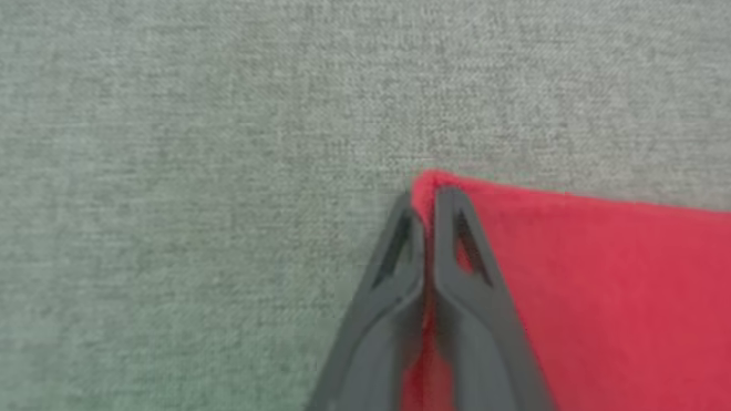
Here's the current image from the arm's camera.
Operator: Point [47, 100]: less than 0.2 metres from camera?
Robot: yes
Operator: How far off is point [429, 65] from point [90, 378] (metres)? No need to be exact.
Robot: 0.08
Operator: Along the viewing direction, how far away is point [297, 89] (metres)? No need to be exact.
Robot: 0.11
